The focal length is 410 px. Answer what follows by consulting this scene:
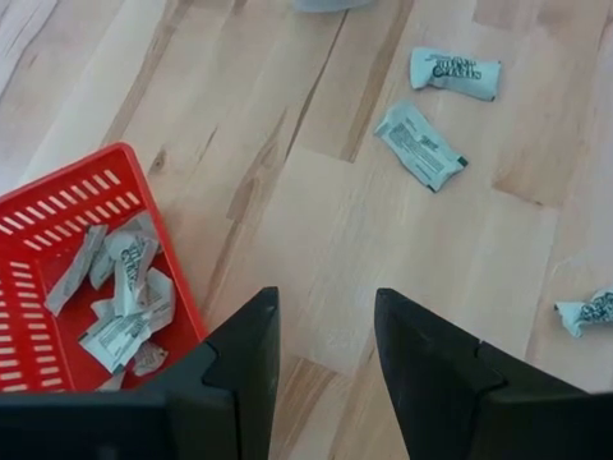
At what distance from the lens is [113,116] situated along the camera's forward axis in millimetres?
296

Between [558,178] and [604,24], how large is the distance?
12.6 cm

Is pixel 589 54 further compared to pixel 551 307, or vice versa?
pixel 589 54

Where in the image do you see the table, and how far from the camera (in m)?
(326, 256), 0.261 m

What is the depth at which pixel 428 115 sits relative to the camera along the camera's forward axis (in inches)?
11.20

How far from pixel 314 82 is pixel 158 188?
13.3 cm

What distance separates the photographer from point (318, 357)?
9.59 inches

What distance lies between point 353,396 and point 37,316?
196 millimetres

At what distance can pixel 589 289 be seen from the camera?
0.814 ft

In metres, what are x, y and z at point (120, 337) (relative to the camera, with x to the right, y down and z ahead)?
(-0.104, 0.060, 0.225)

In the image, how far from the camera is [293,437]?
0.760 ft

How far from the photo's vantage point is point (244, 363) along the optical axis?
0.215 feet

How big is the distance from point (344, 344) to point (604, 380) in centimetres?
14.5

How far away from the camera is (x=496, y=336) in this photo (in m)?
0.24

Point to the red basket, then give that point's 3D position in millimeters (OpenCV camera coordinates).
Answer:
(123, 300), at (-105, 41, 232)

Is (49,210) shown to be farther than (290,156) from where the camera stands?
No

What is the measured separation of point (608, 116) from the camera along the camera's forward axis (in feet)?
0.91

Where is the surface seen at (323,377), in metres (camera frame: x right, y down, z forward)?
(0.010, 0.086, 0.240)

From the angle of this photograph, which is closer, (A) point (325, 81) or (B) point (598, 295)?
(B) point (598, 295)
